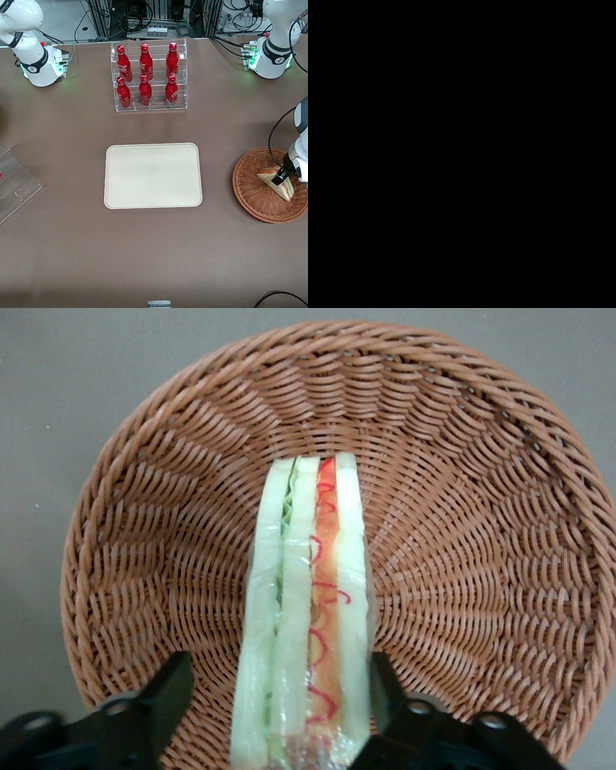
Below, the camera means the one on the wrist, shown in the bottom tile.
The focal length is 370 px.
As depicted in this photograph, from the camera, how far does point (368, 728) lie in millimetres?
133

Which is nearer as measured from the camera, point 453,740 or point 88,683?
point 453,740

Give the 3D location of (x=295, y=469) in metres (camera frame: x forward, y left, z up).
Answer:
(0.186, 0.007, 0.037)

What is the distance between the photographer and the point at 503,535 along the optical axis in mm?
229

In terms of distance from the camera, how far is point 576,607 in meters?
0.20

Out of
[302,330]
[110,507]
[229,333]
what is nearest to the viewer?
[302,330]

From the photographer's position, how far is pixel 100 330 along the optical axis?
8.82 inches

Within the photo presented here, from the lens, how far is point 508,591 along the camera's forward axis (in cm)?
23.4

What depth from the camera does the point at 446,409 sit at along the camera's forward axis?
194mm

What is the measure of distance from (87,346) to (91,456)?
66mm

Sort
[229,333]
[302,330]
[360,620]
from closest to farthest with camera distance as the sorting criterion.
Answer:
[360,620] → [302,330] → [229,333]

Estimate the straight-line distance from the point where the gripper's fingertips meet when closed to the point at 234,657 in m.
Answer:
0.09

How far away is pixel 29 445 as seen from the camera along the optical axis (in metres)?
0.23

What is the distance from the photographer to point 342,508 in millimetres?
167

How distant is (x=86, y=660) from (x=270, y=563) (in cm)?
12.7

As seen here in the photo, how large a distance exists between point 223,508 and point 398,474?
0.11m

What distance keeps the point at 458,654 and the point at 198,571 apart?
0.17 metres

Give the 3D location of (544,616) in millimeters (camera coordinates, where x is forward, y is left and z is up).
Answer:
(215, -135, -42)

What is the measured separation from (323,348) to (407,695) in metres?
0.15

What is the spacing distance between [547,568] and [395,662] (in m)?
0.11

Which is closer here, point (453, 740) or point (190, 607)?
point (453, 740)

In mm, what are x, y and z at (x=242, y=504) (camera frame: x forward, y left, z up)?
(225, 41, 24)

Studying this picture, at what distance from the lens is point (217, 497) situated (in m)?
0.23

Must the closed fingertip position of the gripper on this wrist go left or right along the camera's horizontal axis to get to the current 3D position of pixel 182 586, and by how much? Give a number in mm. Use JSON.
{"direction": "left", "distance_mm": 68}

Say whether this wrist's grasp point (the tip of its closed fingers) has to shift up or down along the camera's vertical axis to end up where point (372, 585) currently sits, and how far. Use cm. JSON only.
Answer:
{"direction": "up", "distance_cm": 3.4}

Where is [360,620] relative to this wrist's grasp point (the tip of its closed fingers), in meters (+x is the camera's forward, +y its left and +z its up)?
(-0.016, -0.032, 0.022)

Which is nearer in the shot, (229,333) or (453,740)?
(453,740)
